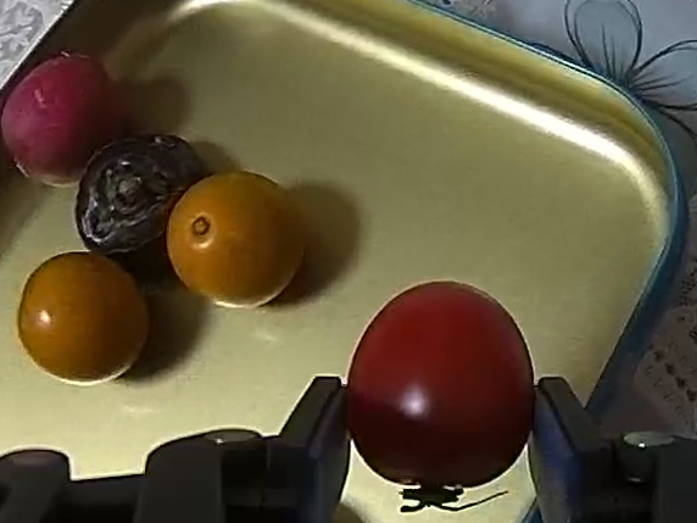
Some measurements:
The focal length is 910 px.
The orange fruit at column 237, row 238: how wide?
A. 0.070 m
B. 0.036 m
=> B.
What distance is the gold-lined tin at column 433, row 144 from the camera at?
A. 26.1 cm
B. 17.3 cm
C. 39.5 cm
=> A.
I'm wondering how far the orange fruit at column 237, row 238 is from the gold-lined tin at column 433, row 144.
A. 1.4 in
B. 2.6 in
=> B.
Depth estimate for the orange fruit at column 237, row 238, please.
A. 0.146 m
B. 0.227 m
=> B.
